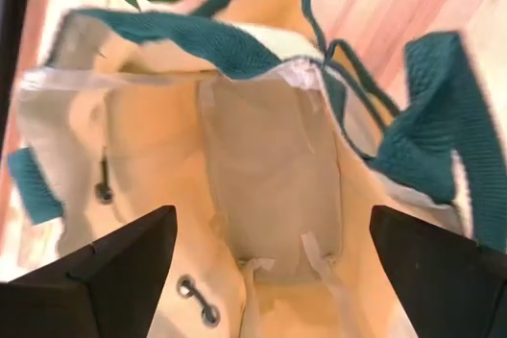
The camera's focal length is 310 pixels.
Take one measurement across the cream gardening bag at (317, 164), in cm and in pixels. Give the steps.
True span ≈ 14.4 cm
Endpoints: (10, 166), (503, 163)
Span in the image = √((503 − 10)² + (166 − 163)²) = 493 px
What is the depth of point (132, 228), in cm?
8.6
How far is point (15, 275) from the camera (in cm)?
33.5
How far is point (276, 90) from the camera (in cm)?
22.5
